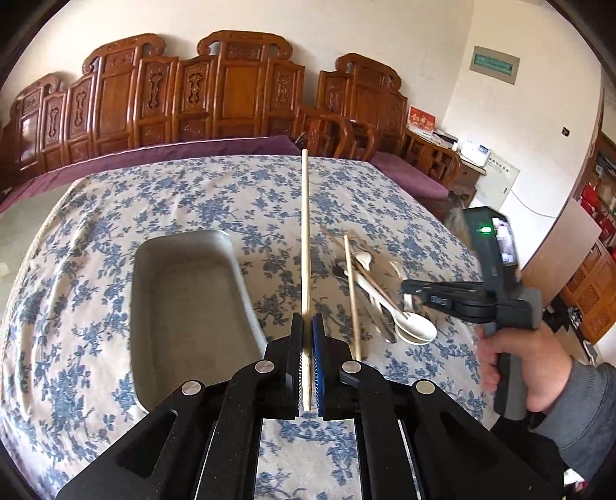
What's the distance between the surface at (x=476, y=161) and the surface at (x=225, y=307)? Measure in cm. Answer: 197.8 cm.
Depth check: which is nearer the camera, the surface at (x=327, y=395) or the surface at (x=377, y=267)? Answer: The surface at (x=327, y=395).
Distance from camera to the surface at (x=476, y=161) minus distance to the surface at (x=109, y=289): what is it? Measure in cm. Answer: 114.0 cm.
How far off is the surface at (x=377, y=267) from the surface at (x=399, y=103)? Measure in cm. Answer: 156.8 cm.
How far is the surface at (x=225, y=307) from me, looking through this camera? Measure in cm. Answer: 26.5 cm.
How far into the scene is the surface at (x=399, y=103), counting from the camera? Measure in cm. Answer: 131.5 cm.
